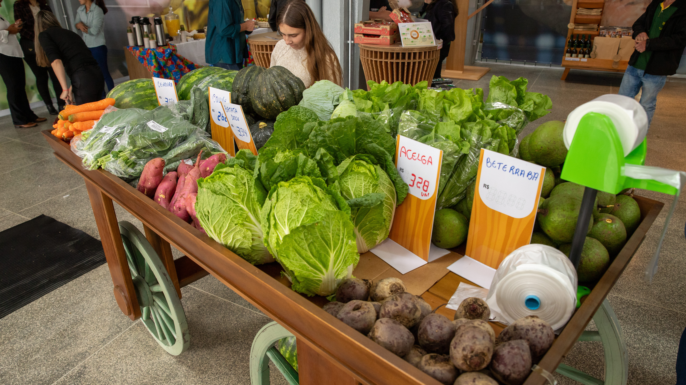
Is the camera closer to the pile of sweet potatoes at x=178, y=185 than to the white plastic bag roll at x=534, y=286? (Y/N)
N.
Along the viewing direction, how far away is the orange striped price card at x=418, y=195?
Close to 1.3 m.
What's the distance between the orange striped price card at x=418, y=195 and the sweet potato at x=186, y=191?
Somewhere around 0.7 m.
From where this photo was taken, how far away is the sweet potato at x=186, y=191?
1.4 m.
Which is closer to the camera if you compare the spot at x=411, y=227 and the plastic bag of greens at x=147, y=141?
The spot at x=411, y=227, by the look of it.
